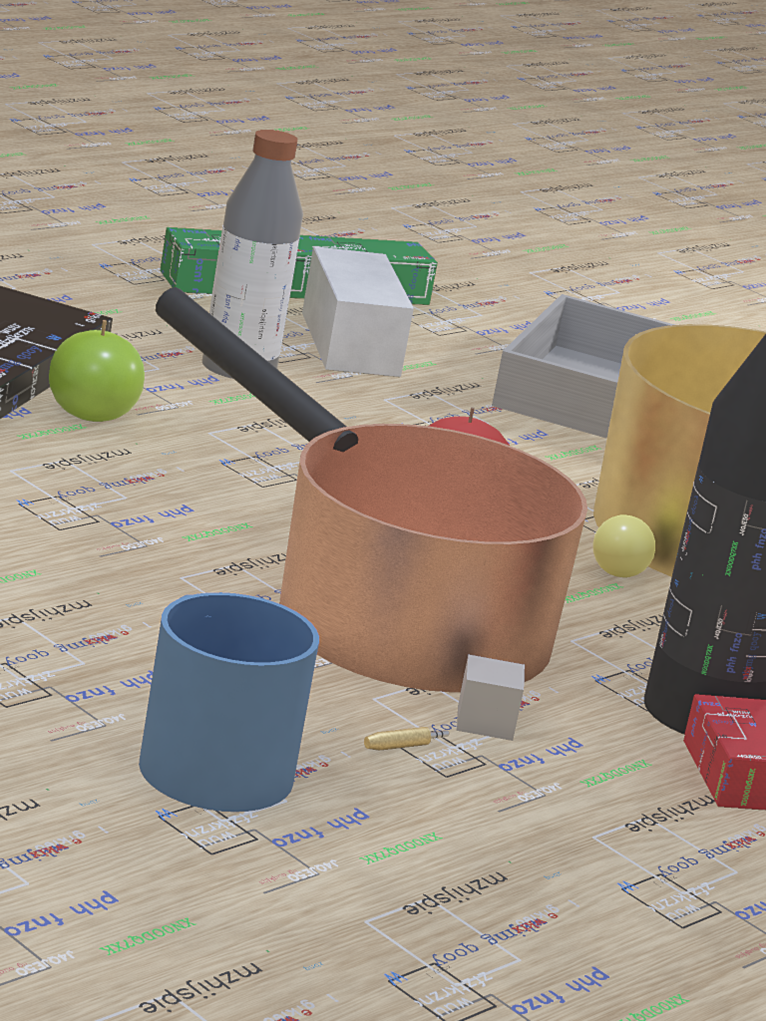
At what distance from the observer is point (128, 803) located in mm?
1411

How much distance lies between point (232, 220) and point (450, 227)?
1.615ft

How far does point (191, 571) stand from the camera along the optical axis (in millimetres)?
1678

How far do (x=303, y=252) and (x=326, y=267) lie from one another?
0.284 ft

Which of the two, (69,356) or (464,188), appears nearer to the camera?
(69,356)

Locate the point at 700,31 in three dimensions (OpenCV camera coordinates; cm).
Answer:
(37.7, -56.9, 331.8)

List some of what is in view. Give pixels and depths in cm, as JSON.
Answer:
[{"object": "bottle", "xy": [259, 248], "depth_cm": 195.0}, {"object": "mug", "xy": [227, 706], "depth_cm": 139.6}]

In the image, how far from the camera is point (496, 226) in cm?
244.1

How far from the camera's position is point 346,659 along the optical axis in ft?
5.220

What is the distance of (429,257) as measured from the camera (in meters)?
2.204

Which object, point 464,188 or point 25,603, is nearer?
point 25,603

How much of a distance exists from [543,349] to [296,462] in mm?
326

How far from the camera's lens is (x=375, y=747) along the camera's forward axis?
4.934ft

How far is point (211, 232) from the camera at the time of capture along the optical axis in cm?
216.7

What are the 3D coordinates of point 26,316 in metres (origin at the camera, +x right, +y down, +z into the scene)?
(-0.250, -0.136, 1.959)

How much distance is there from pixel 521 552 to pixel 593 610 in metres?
0.176

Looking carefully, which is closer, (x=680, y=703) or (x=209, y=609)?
(x=209, y=609)

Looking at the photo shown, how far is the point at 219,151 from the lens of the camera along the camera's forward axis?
2.510m
